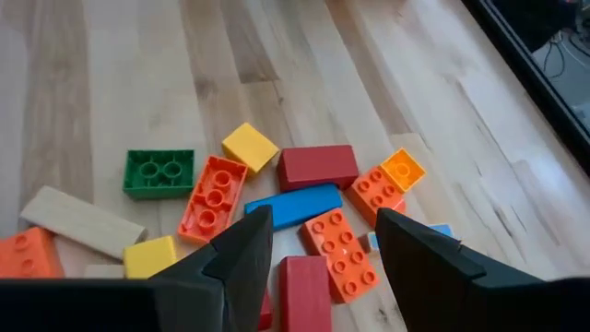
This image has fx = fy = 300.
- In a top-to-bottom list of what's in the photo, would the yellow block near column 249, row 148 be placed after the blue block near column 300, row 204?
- No.
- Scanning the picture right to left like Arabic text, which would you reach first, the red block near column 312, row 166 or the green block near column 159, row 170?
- The red block.
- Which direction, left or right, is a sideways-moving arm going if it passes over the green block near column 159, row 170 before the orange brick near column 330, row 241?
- Right.
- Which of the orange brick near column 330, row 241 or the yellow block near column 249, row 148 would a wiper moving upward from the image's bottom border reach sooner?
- The orange brick.
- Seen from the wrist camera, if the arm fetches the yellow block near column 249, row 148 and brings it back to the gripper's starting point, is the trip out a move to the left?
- Yes.
